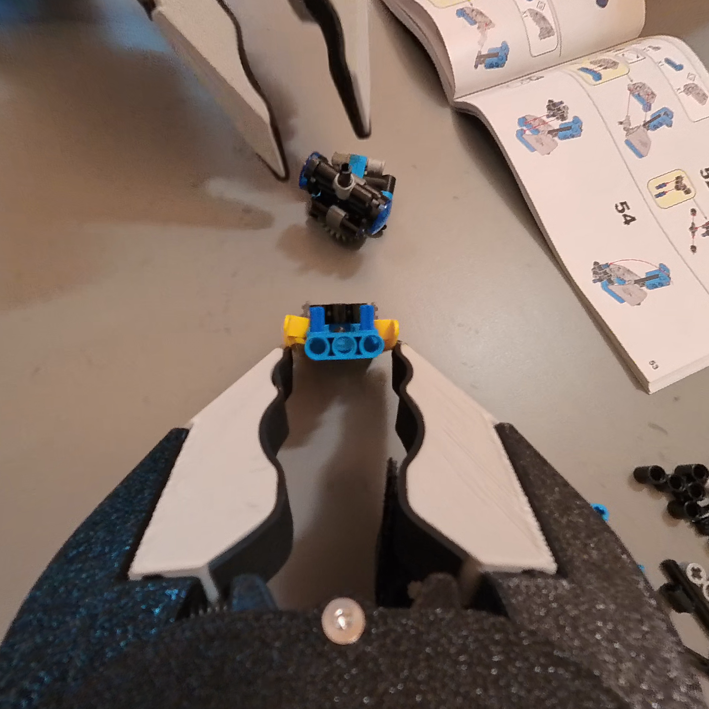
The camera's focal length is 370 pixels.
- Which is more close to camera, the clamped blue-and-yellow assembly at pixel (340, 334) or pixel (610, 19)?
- The clamped blue-and-yellow assembly at pixel (340, 334) is nearer the lens.
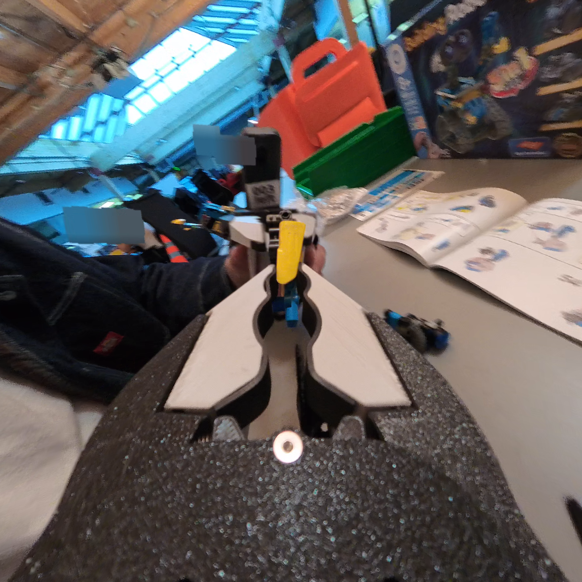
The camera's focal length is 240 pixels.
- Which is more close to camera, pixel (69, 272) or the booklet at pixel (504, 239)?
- The booklet at pixel (504, 239) is nearer the lens.
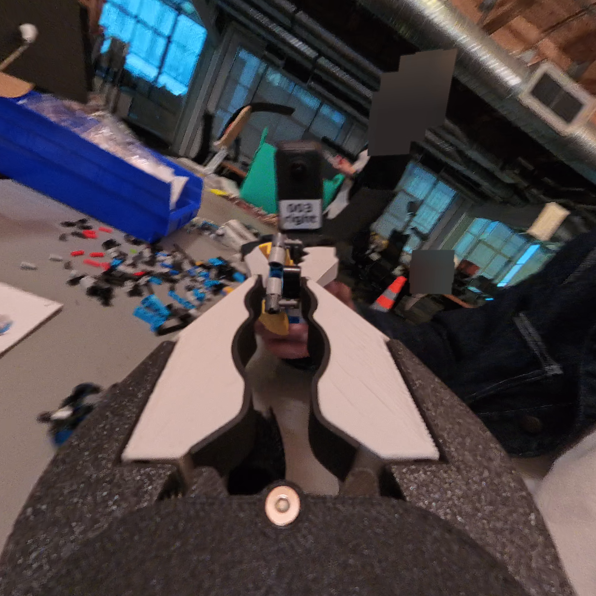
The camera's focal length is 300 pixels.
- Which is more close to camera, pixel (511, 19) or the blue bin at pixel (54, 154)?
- The blue bin at pixel (54, 154) is nearer the lens.
